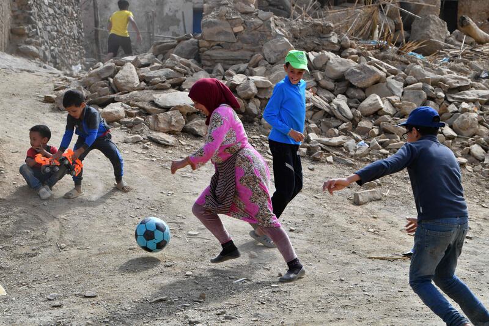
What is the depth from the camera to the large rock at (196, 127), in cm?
866.4
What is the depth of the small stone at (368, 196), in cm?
746.1
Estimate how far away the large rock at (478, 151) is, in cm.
904.7
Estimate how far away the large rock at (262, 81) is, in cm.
925.0
